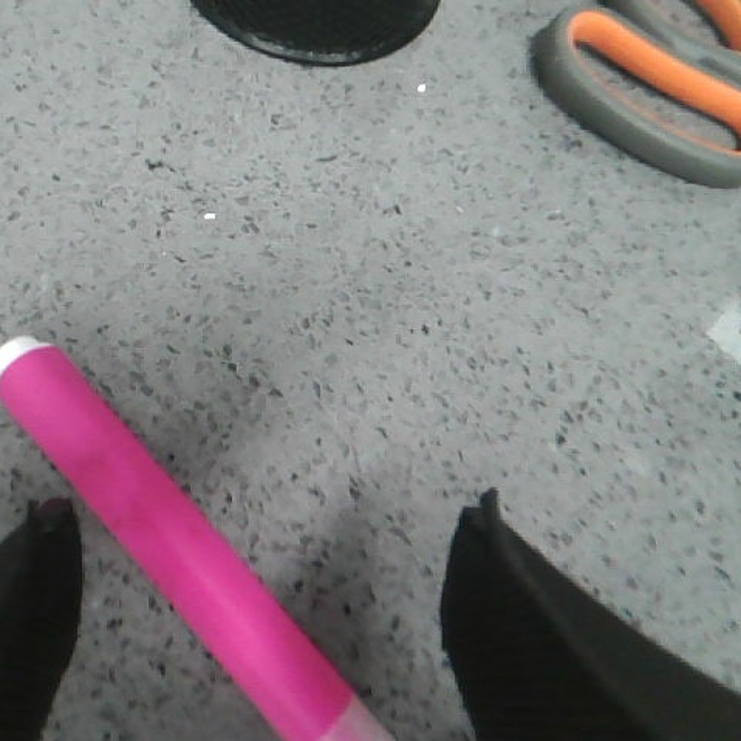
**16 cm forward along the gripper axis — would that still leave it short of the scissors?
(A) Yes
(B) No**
B

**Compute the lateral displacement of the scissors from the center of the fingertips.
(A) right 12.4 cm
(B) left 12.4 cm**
A

